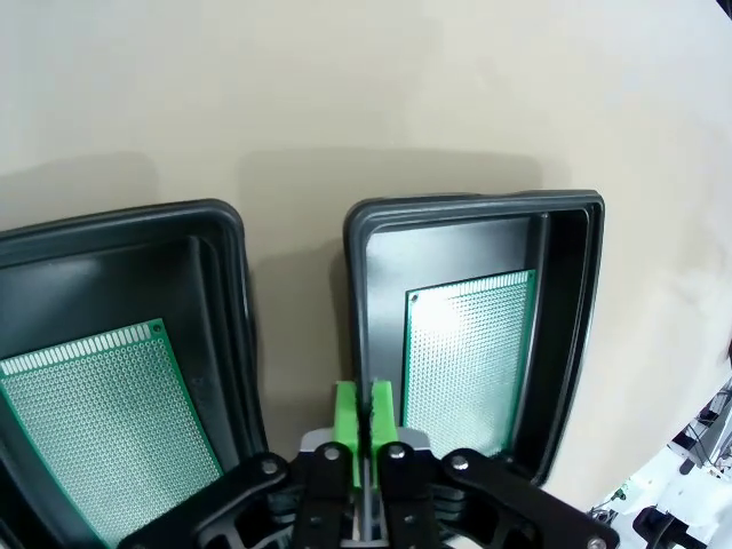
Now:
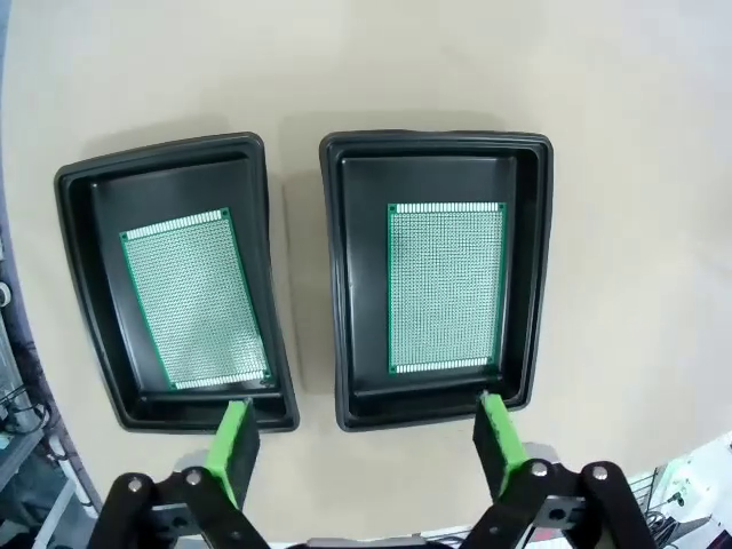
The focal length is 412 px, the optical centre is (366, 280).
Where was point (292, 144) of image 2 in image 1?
[268, 205]
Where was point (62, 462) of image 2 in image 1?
out of view
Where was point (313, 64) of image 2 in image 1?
[305, 70]
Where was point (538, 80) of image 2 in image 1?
[571, 115]
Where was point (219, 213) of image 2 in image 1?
[146, 329]
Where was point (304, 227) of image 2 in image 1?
[289, 335]
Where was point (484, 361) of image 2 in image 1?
[497, 449]
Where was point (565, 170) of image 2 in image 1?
hidden
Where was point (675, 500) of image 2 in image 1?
[617, 496]
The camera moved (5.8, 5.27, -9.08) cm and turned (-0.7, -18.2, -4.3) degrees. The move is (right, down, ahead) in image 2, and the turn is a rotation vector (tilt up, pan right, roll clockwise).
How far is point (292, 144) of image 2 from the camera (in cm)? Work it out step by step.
Same point in image 1: (268, 205)
Lens distortion: small
With the camera's turn undone = (268, 205) rotated by (0.7, 18.2, 4.3) degrees = (407, 199)
Parallax in x = 407 − 292 = 115 px
Pixels from centre = 407 − 366 = 41 px
Depth = (focal length × move right − pixels from centre × move ahead) ÷ parallax = (412 × 5.8 − 41 × (-9.08)) ÷ 115 = (2389.6 − (-372.28)) ÷ 115 = 2761.88 ÷ 115 = 24.0 cm
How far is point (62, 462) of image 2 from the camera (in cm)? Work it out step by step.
Same point in image 1: out of view, so can't triangulate
Estimated depth ≈ 129.2 cm
